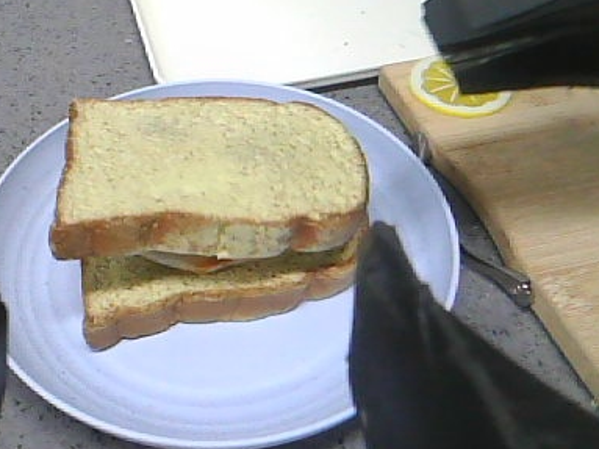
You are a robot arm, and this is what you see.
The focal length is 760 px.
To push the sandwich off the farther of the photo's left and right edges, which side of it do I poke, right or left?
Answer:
Left.
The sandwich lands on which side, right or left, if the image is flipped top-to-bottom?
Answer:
Left.
